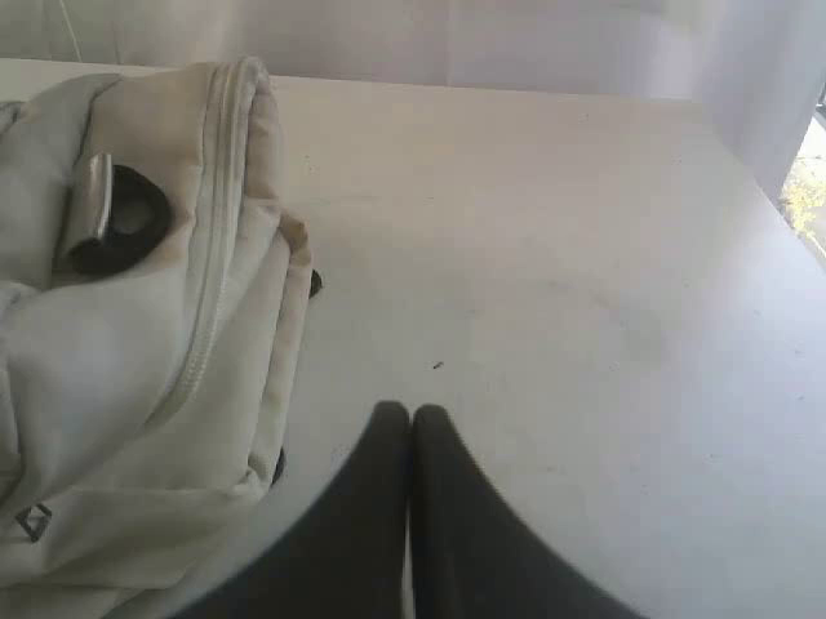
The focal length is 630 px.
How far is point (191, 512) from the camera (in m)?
0.26
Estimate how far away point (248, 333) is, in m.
0.32
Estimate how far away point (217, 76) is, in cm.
26.8
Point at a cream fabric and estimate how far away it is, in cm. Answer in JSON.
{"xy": [147, 374], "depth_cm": 23.4}
